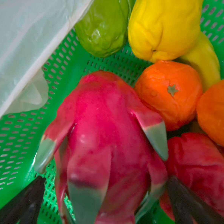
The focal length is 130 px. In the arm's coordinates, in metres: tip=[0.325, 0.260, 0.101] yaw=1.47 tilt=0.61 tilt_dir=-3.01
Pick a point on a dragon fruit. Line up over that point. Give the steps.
Dragon fruit: pixel (104, 126)
Going straight down, the gripper lands at: (104, 182)
Error right in the picture ≈ 0.003 m
Error up in the picture ≈ 0.040 m
Picture right, in the arm's axes = (cos(yaw), sin(yaw)) = (cos(1.47), sin(1.47)) = (0.101, 0.995)
Picture up, in the arm's axes = (-sin(yaw), cos(yaw)) = (-0.995, 0.101)
Move = error right * picture right + error up * picture up = 0.003 * (0.101, 0.995) + 0.040 * (-0.995, 0.101) = (-0.039, 0.007) m
New position = tip + move = (0.325, 0.260) + (-0.039, 0.007) = (0.286, 0.267) m
Length of the move = sqrt((-0.039)^2 + 0.007^2) = 0.040 m
Lined up before moving (within 0.02 m)? 0.040 >= 0.02, so no
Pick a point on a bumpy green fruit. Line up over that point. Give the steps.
Bumpy green fruit: pixel (102, 25)
Going straight down, the gripper lands at: (104, 182)
Error right in the picture ≈ -0.004 m
Error up in the picture ≈ 0.133 m
Picture right, in the arm's axes = (cos(yaw), sin(yaw)) = (cos(1.47), sin(1.47)) = (0.101, 0.995)
Picture up, in the arm's axes = (-sin(yaw), cos(yaw)) = (-0.995, 0.101)
Move = error right * picture right + error up * picture up = -0.004 * (0.101, 0.995) + 0.133 * (-0.995, 0.101) = (-0.133, 0.009) m
New position = tip + move = (0.325, 0.260) + (-0.133, 0.009) = (0.192, 0.269) m
Length of the move = sqrt((-0.133)^2 + 0.009^2) = 0.133 m
Lined up before moving (within 0.02 m)? 0.133 >= 0.02, so no
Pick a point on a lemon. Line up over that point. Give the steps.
Lemon: pixel (162, 27)
Going straight down, the gripper lands at: (104, 182)
Error right in the picture ≈ 0.048 m
Error up in the picture ≈ 0.115 m
Picture right, in the arm's axes = (cos(yaw), sin(yaw)) = (cos(1.47), sin(1.47)) = (0.101, 0.995)
Picture up, in the arm's axes = (-sin(yaw), cos(yaw)) = (-0.995, 0.101)
Move = error right * picture right + error up * picture up = 0.048 * (0.101, 0.995) + 0.115 * (-0.995, 0.101) = (-0.110, 0.059) m
New position = tip + move = (0.325, 0.260) + (-0.110, 0.059) = (0.215, 0.319) m
Length of the move = sqrt((-0.110)^2 + 0.059^2) = 0.125 m
Lined up before moving (within 0.02 m)? 0.125 >= 0.02, so no
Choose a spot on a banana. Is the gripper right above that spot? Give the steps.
Banana: pixel (205, 58)
Going straight down, the gripper lands at: (104, 182)
Error right in the picture ≈ 0.099 m
Error up in the picture ≈ 0.105 m
Picture right, in the arm's axes = (cos(yaw), sin(yaw)) = (cos(1.47), sin(1.47)) = (0.101, 0.995)
Picture up, in the arm's axes = (-sin(yaw), cos(yaw)) = (-0.995, 0.101)
Move = error right * picture right + error up * picture up = 0.099 * (0.101, 0.995) + 0.105 * (-0.995, 0.101) = (-0.094, 0.109) m
New position = tip + move = (0.325, 0.260) + (-0.094, 0.109) = (0.231, 0.369) m
Length of the move = sqrt((-0.094)^2 + 0.109^2) = 0.144 m
Lined up (within 0.02 m)? 0.144 >= 0.02, so no
